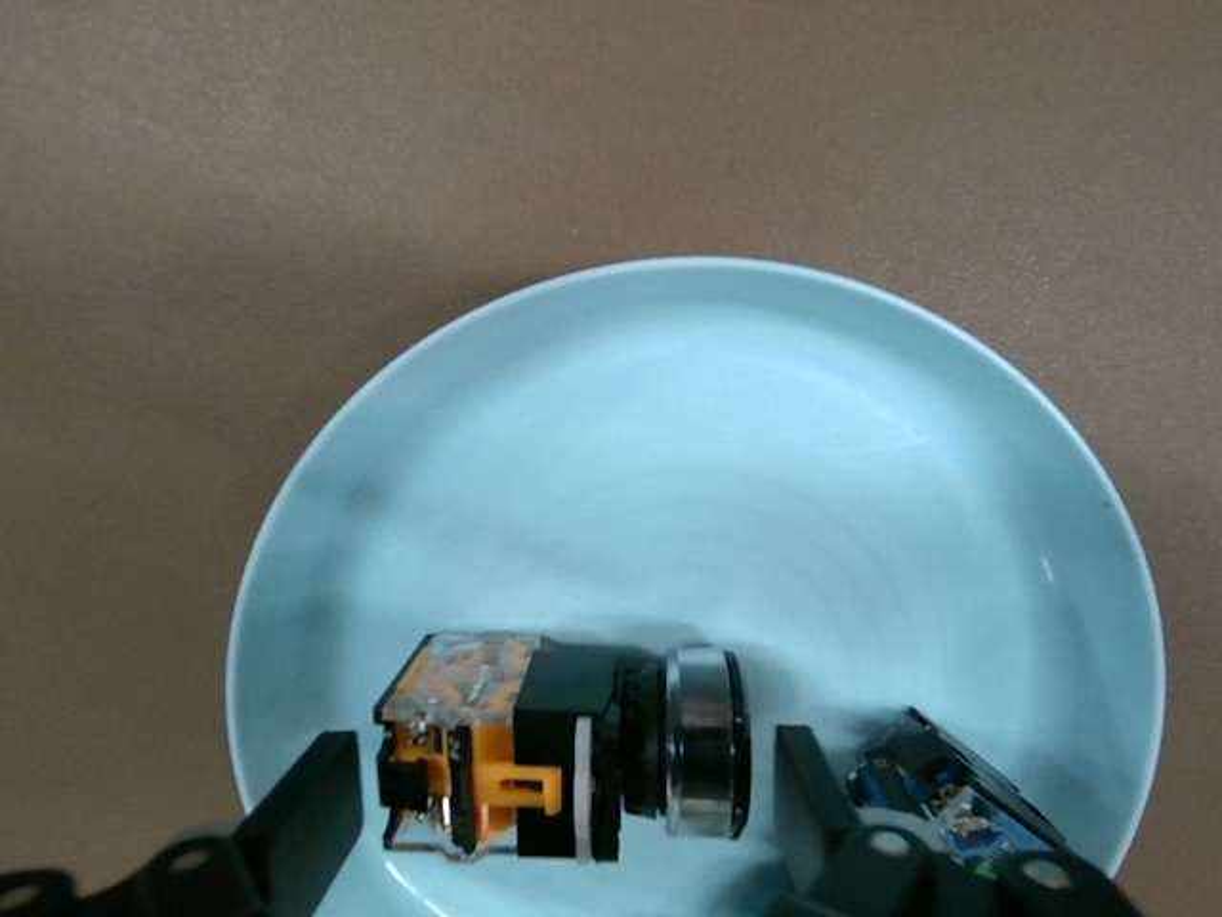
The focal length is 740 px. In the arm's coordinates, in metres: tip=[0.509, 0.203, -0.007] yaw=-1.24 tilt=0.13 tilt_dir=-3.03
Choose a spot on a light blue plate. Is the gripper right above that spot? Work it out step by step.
Light blue plate: at (764, 497)
Going straight down, the gripper lands at: (570, 746)
Error right in the picture: about 0.042 m
Error up in the picture: about 0.055 m
Picture right, in the arm's axes = (cos(yaw), sin(yaw)) = (cos(-1.24), sin(-1.24)) = (0.325, -0.946)
Picture up, in the arm's axes = (-sin(yaw), cos(yaw)) = (0.946, 0.325)
Move = error right * picture right + error up * picture up = 0.042 * (0.325, -0.946) + 0.055 * (0.946, 0.325) = (0.066, -0.022) m
Goal = tip + move = (0.509, 0.203) + (0.066, -0.022) = (0.575, 0.181) m
Length of the move = sqrt(0.066^2 + (-0.022)^2) = 0.070 m
Lined up (within 0.02 m)? 0.070 >= 0.02, so no
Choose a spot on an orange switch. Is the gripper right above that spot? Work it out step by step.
Orange switch: at (564, 753)
Going straight down, the gripper lands at: (570, 746)
Error right in the picture: about 0.002 m
Error up in the picture: about 0.018 m
Picture right, in the arm's axes = (cos(yaw), sin(yaw)) = (cos(-1.24), sin(-1.24)) = (0.325, -0.946)
Picture up, in the arm's axes = (-sin(yaw), cos(yaw)) = (0.946, 0.325)
Move = error right * picture right + error up * picture up = 0.002 * (0.325, -0.946) + 0.018 * (0.946, 0.325) = (0.018, 0.004) m
Goal = tip + move = (0.509, 0.203) + (0.018, 0.004) = (0.527, 0.207) m
Length of the move = sqrt(0.018^2 + 0.004^2) = 0.018 m
Lined up (within 0.02 m)? 0.018 < 0.02, so yes
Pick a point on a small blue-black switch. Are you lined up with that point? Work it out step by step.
Small blue-black switch: at (944, 803)
Going straight down, the gripper lands at: (570, 746)
Error right in the picture: about 0.075 m
Error up in the picture: about 0.000 m
Picture right, in the arm's axes = (cos(yaw), sin(yaw)) = (cos(-1.24), sin(-1.24)) = (0.325, -0.946)
Picture up, in the arm's axes = (-sin(yaw), cos(yaw)) = (0.946, 0.325)
Move = error right * picture right + error up * picture up = 0.075 * (0.325, -0.946) + 0.000 * (0.946, 0.325) = (0.024, -0.071) m
Goal = tip + move = (0.509, 0.203) + (0.024, -0.071) = (0.533, 0.132) m
Length of the move = sqrt(0.024^2 + (-0.071)^2) = 0.075 m
Lined up (within 0.02 m)? 0.075 >= 0.02, so no
